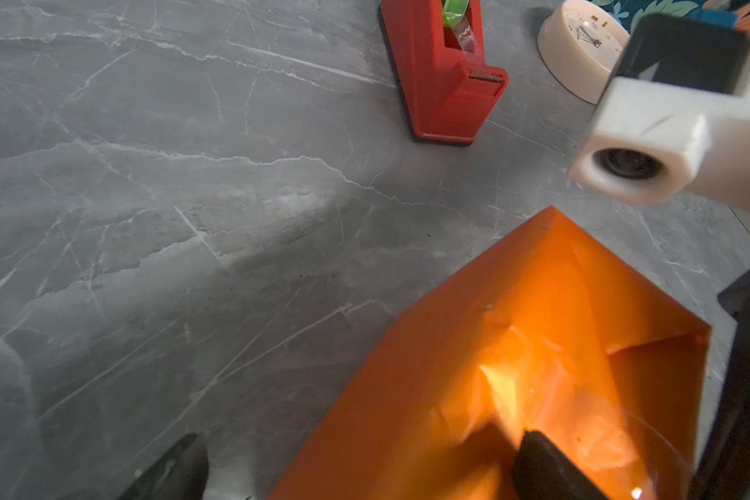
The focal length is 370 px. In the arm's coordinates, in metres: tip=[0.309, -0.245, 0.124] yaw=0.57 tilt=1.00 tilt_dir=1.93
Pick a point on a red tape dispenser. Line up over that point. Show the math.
Red tape dispenser: at (432, 9)
Going straight down, the gripper lands at: (288, 459)
Offset right in the picture ≈ 0.074 m
Offset up in the picture ≈ 0.288 m
Picture right, in the arm's axes = (cos(yaw), sin(yaw)) = (cos(0.57), sin(0.57)) = (0.842, 0.540)
Picture up, in the arm's axes = (-sin(yaw), cos(yaw)) = (-0.540, 0.842)
Move = offset right · picture right + offset up · picture up = 0.074 · (0.842, 0.540) + 0.288 · (-0.540, 0.842) = (-0.093, 0.282) m
Target = tip + move = (0.309, -0.245) + (-0.093, 0.282) = (0.216, 0.037) m
Length of the move = √((-0.093)² + 0.282²) = 0.297 m
Lined up to begin with (within 0.02 m)? 0.297 ≥ 0.02, so no
